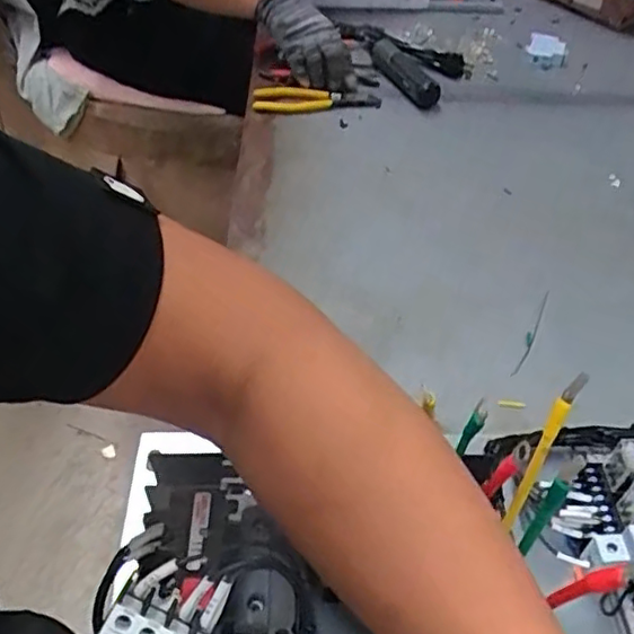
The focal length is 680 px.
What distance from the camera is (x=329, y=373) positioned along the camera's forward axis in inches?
10.81

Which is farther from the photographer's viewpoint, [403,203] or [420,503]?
[403,203]

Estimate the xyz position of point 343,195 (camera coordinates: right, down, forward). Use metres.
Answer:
(0.031, -0.142, 0.794)

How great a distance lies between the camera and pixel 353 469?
0.866ft

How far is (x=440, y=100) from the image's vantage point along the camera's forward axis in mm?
857

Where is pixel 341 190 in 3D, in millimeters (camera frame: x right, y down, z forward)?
(28, -149, 796)

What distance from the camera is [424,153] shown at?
2.656 ft

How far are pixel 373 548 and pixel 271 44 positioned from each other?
2.751 ft

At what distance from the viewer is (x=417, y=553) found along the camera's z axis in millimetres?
259

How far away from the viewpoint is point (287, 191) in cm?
79.5

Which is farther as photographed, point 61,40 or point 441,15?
point 61,40

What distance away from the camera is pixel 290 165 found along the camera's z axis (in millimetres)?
802

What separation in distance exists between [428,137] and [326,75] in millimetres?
159

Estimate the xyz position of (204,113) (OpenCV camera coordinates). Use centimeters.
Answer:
(-19.9, -36.0, 120.2)

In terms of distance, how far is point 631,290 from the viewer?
69.8 cm

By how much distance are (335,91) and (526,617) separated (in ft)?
2.414

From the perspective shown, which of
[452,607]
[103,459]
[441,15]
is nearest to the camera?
[452,607]

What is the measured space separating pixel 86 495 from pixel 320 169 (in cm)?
72.7

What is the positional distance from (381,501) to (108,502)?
1002mm

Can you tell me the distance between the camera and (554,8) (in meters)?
1.109

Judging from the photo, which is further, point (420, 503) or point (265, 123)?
point (265, 123)

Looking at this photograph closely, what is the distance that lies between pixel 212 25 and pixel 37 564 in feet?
2.993

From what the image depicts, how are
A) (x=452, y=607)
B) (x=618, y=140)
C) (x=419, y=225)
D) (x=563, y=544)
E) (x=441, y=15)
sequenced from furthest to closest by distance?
1. (x=441, y=15)
2. (x=618, y=140)
3. (x=419, y=225)
4. (x=563, y=544)
5. (x=452, y=607)
